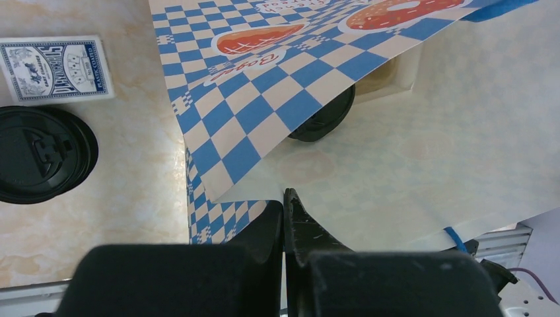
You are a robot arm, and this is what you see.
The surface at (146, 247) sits 3 centimetres from the camera.
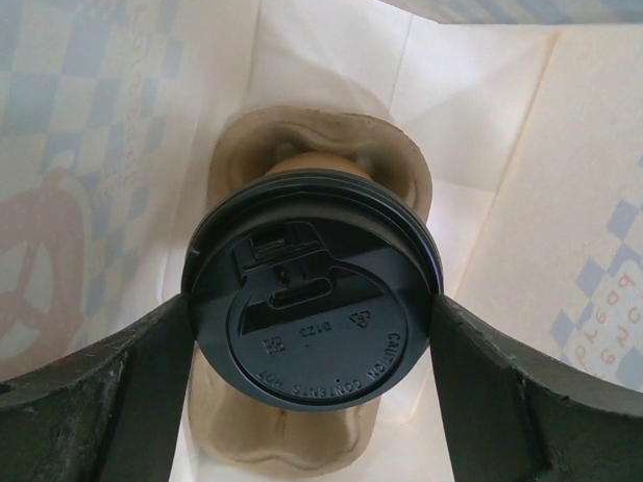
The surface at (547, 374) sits 8 centimetres from the camera.
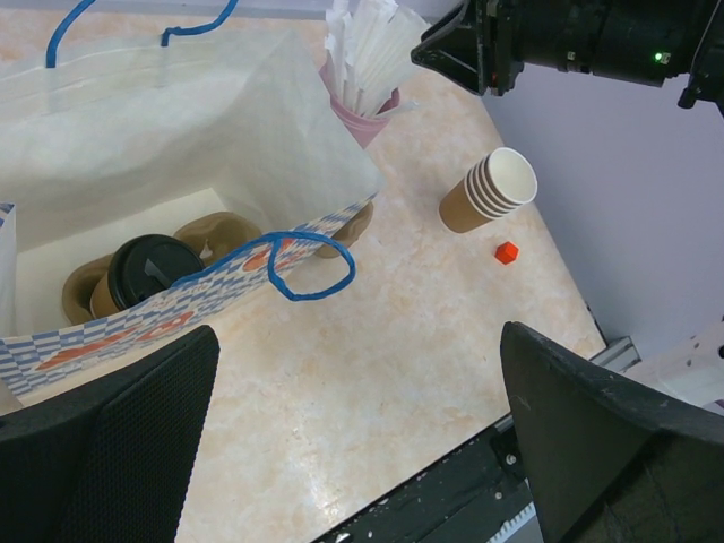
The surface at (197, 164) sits 51 centimetres from the camera.
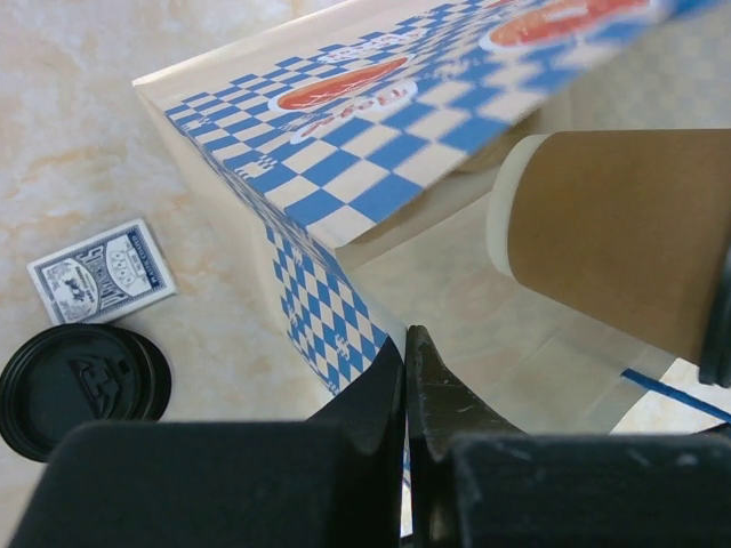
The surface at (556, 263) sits 17 centimetres from the camera.
